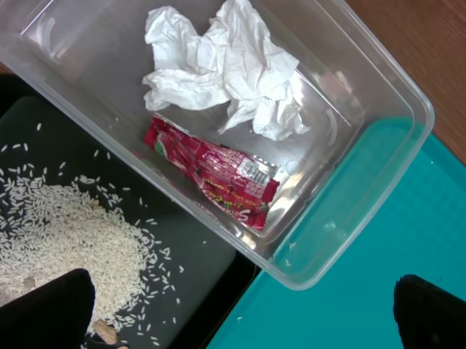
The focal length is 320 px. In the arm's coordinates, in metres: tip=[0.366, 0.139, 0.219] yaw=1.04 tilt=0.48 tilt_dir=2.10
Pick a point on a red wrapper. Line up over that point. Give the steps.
Red wrapper: pixel (228, 173)
Where the gripper would land: (199, 215)
Gap right in the image ≈ 0.036 m
Gap up in the image ≈ 0.027 m
Image right, in the arm's axes = (cos(yaw), sin(yaw)) = (cos(1.04), sin(1.04)) = (0.506, 0.862)
Image up, in the arm's axes = (-sin(yaw), cos(yaw)) = (-0.862, 0.506)
Move = gap right · image right + gap up · image up = 0.036 · (0.506, 0.862) + 0.027 · (-0.862, 0.506) = (-0.005, 0.045) m
New position = tip + move = (0.366, 0.139) + (-0.005, 0.045) = (0.361, 0.184) m
Distance to move = √((-0.005)² + 0.045²) = 0.045 m
Lined up to begin with (within 0.02 m)? 0.045 ≥ 0.02, so no
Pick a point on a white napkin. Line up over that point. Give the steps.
White napkin: pixel (223, 66)
Where the gripper would land: (199, 215)
Gap right in the image ≈ 0.024 m
Gap up in the image ≈ 0.117 m
Image right, in the arm's axes = (cos(yaw), sin(yaw)) = (cos(1.04), sin(1.04)) = (0.506, 0.862)
Image up, in the arm's axes = (-sin(yaw), cos(yaw)) = (-0.862, 0.506)
Move = gap right · image right + gap up · image up = 0.024 · (0.506, 0.862) + 0.117 · (-0.862, 0.506) = (-0.089, 0.080) m
New position = tip + move = (0.366, 0.139) + (-0.089, 0.080) = (0.277, 0.219) m
Distance to move = √((-0.089)² + 0.080²) = 0.120 m
Lined up to begin with (within 0.02 m)? 0.120 ≥ 0.02, so no
